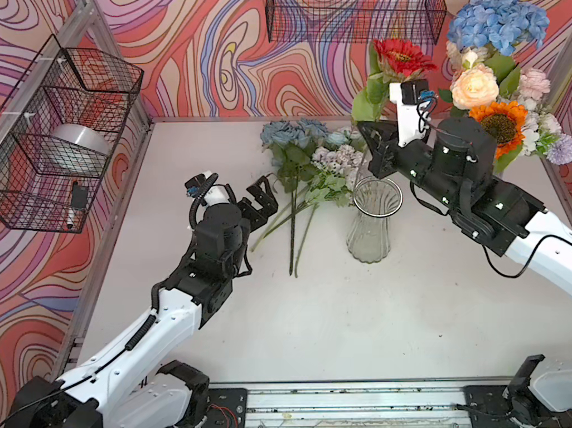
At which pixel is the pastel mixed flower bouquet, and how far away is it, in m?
(543, 136), 0.791 m
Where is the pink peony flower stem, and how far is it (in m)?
(534, 84), 0.858 m
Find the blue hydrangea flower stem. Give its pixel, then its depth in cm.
(500, 20), 75.4 cm
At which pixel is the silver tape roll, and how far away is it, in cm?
(80, 148), 70.9 cm
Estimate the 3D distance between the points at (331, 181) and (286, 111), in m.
0.37
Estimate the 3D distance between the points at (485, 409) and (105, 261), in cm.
85.8
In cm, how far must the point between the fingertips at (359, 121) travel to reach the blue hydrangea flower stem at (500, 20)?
34.1
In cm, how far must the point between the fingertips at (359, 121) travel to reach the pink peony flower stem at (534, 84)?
43.8
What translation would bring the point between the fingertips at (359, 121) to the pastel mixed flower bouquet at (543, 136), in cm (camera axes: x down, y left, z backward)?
1.9, -36.6, -11.9
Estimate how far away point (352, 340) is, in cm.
84.0
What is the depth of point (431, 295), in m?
0.89
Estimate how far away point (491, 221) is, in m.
0.50
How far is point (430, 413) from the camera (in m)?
0.76
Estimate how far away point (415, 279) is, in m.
0.92
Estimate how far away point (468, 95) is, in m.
0.73
